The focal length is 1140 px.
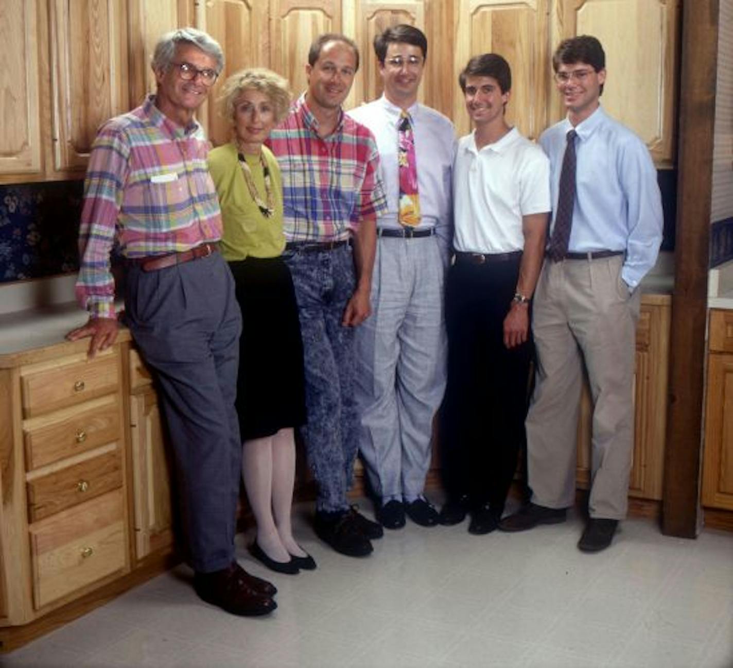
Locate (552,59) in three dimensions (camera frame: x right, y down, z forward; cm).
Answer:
(62, -91, 379)

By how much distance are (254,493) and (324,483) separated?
31 cm

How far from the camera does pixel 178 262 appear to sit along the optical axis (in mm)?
3035

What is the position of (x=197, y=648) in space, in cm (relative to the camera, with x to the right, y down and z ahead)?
(-43, 80, 291)

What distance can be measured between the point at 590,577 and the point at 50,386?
165cm

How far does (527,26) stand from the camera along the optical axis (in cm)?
400

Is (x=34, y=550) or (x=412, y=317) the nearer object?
(x=34, y=550)

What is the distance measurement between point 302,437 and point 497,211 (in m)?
0.96

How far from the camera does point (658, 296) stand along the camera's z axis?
370 centimetres

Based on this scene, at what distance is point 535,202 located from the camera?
358cm

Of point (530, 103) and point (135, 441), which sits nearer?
point (135, 441)

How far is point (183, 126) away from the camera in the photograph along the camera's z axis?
3076mm

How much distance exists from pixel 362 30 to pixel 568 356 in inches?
54.4

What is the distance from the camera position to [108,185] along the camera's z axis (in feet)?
9.55

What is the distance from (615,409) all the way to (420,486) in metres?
0.73

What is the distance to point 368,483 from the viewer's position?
4.06m

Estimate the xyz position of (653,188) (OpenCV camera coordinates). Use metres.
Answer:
(0.88, -0.45, 3.49)

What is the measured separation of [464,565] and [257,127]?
4.74ft

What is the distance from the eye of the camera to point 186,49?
3.02 metres

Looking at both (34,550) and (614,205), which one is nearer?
(34,550)

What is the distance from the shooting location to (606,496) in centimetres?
367
